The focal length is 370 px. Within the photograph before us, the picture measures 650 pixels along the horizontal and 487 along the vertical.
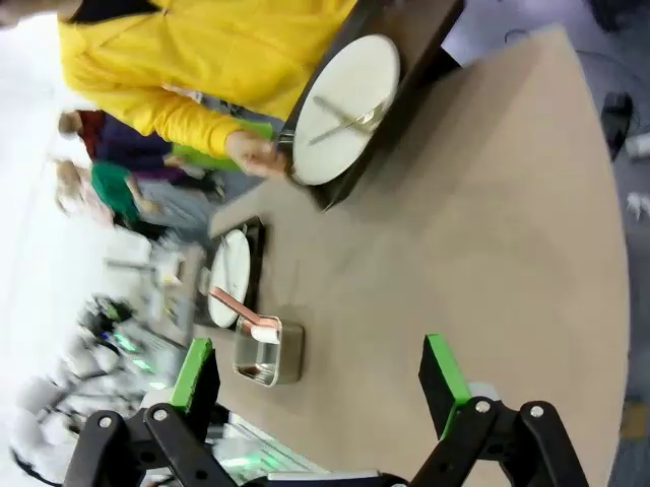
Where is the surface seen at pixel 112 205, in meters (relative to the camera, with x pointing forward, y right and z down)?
(2.435, -1.602, -0.330)

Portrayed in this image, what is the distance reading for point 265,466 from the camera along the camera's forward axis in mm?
915

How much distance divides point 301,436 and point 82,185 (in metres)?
2.627

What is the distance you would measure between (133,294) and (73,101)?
2.440 metres

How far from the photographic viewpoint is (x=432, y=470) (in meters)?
0.079

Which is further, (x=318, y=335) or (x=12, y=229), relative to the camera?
(x=12, y=229)

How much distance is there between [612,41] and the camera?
3.045 feet

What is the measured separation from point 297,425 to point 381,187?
0.439m

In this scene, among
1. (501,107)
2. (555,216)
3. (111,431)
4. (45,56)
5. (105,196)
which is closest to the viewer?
(111,431)

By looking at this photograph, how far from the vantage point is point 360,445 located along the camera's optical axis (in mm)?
480

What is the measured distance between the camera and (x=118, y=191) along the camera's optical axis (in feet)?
7.765

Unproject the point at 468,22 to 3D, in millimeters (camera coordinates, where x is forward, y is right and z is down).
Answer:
(1569, 744, -1183)

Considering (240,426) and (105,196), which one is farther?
(105,196)

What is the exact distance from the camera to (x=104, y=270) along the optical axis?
360.0 cm

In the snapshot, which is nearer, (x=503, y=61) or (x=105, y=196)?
(x=503, y=61)

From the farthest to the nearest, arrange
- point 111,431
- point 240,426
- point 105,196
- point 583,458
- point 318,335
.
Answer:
point 105,196 > point 240,426 > point 318,335 > point 583,458 > point 111,431

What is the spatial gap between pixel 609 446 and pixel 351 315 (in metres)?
0.408

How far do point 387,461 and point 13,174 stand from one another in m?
4.501

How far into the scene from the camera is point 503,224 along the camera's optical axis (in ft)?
1.261

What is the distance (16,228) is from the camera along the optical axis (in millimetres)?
2990

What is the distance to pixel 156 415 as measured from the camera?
96mm

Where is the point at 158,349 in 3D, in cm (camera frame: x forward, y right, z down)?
(228.2, -114.1, 68.4)

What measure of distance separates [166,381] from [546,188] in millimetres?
2144
